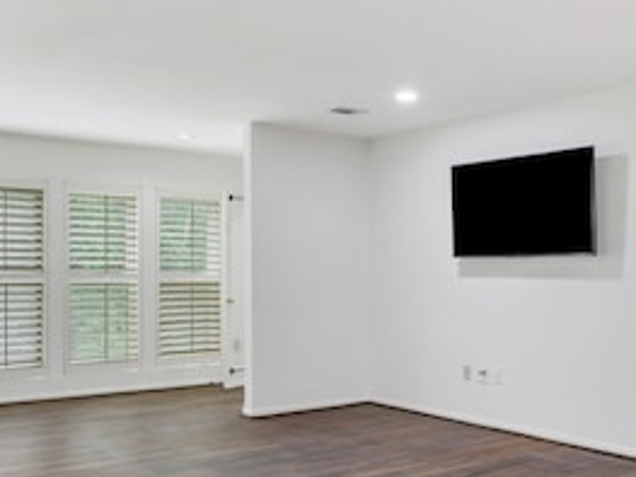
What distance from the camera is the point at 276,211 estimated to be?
6.38 m

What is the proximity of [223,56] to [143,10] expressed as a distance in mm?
807

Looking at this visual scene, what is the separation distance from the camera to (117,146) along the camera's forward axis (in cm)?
748

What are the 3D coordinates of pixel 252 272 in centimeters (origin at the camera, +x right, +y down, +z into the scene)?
(-54, 29, 622)

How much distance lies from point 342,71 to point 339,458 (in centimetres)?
247

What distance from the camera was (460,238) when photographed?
5.98 m

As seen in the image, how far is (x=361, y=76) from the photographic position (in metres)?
4.82

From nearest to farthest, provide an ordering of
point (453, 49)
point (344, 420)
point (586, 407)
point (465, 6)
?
1. point (465, 6)
2. point (453, 49)
3. point (586, 407)
4. point (344, 420)

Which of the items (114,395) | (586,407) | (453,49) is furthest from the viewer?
(114,395)

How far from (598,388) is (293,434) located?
7.22 feet

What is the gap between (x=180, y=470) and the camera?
451 centimetres

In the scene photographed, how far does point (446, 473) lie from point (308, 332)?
2344mm

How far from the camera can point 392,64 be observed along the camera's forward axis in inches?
179

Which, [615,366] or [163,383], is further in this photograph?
[163,383]

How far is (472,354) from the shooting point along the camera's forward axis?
5.94 m

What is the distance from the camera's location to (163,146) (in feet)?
25.2

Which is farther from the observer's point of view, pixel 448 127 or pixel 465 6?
pixel 448 127

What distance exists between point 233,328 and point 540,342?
11.9 feet

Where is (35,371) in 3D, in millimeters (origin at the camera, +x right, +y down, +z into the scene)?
(-2650, 1259, 6966)

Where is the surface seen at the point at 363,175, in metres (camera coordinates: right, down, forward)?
(0.43, -0.57, 6.98)

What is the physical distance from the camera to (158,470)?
4511mm

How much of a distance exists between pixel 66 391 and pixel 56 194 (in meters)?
1.87

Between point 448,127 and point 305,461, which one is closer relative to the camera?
point 305,461
